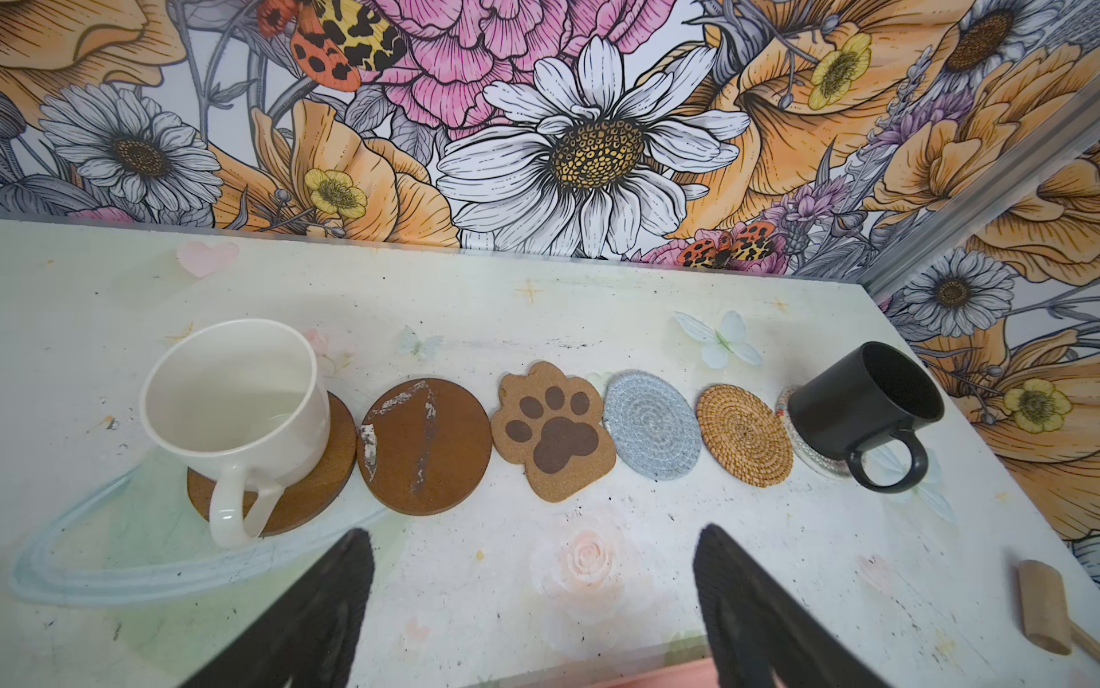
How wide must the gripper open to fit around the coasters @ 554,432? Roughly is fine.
Just about 11 centimeters.
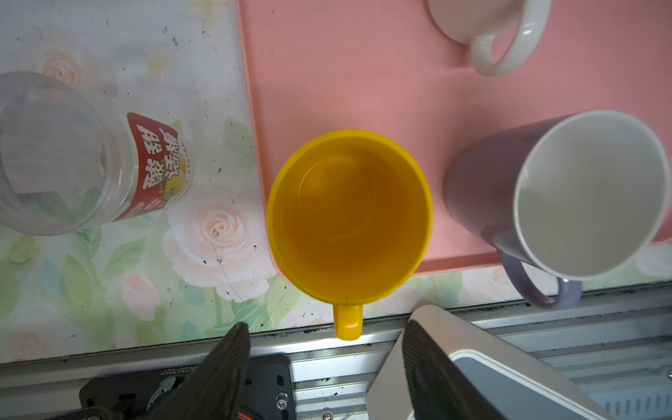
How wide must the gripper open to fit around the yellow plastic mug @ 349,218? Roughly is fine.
Just about 8 centimeters.
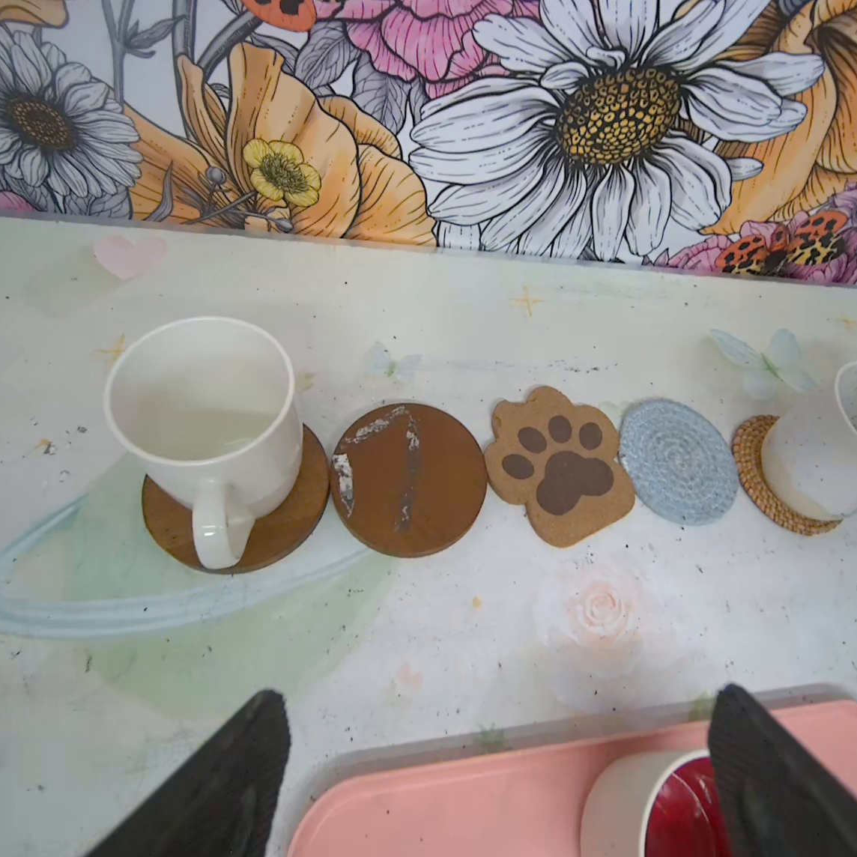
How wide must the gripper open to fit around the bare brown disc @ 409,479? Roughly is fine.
Just about 11 centimeters.
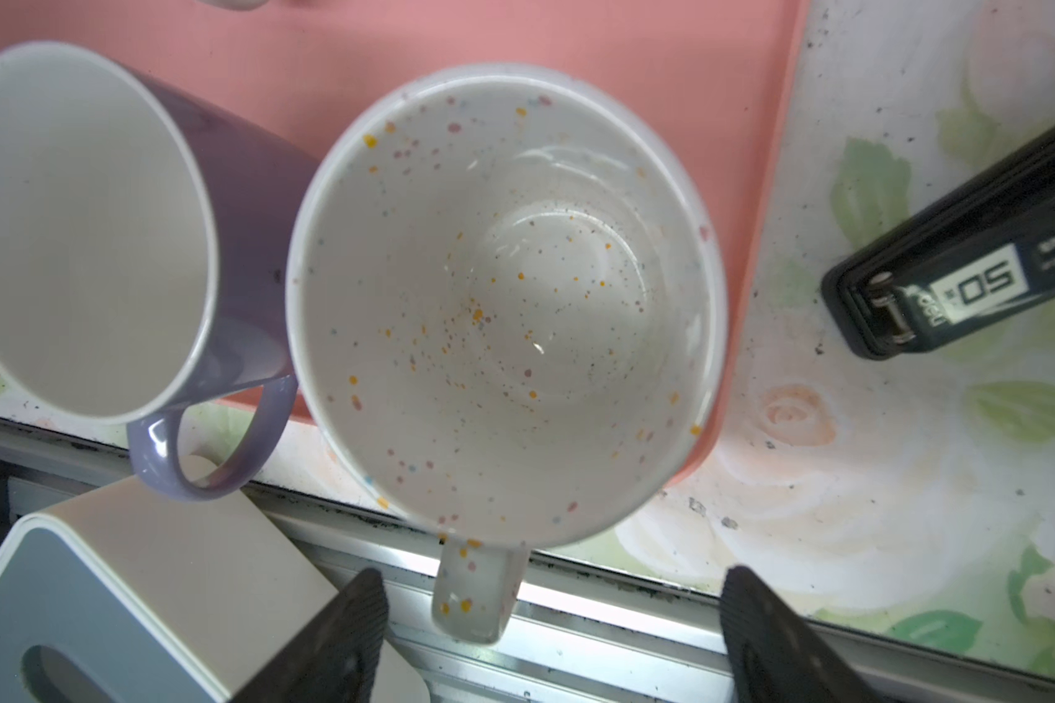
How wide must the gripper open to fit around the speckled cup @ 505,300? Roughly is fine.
Just about 9 centimeters.
